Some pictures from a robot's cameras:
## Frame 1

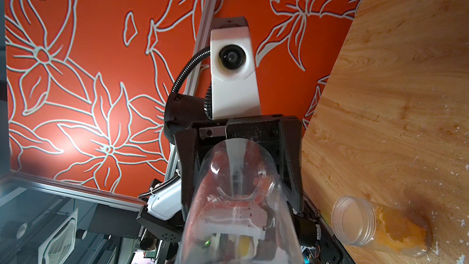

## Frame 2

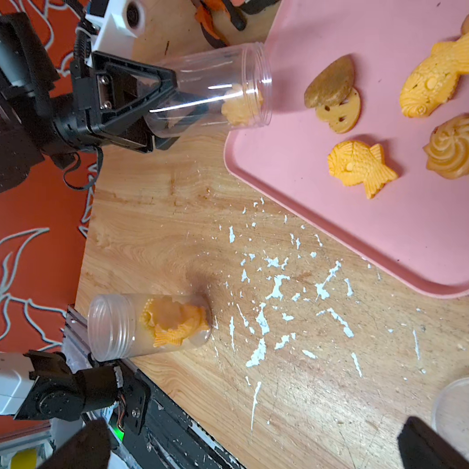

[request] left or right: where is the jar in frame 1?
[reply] right
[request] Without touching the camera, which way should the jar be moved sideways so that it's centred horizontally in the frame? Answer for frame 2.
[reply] right
